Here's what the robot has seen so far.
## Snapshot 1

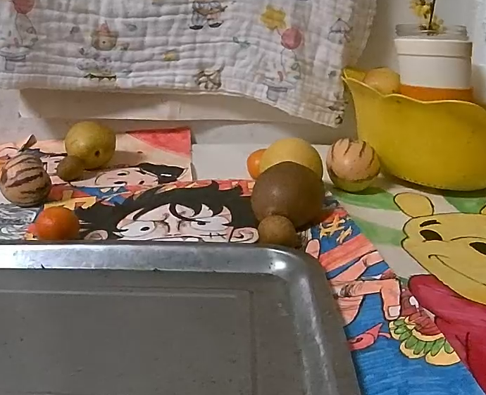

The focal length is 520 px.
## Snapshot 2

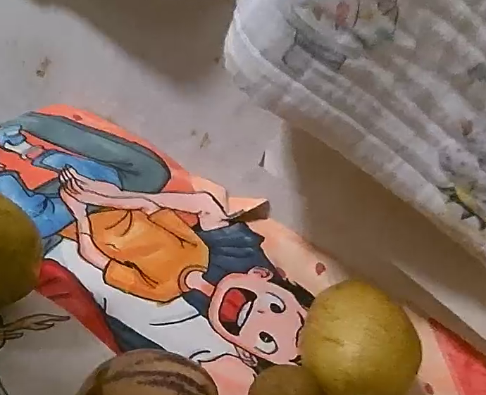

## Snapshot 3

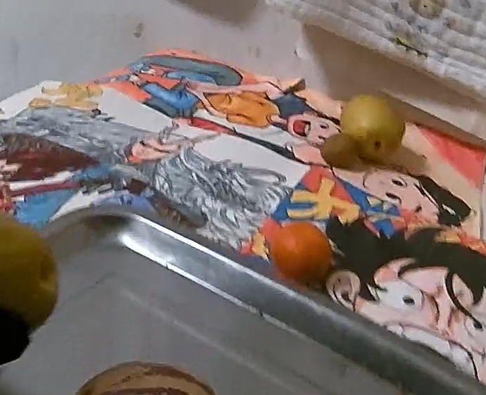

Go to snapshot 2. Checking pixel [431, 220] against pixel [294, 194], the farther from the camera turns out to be pixel [294, 194].
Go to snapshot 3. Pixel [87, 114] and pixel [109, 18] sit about 25 cm from each other.
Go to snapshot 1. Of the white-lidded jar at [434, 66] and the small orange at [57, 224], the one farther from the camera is the white-lidded jar.
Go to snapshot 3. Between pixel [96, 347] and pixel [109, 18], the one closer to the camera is pixel [96, 347].
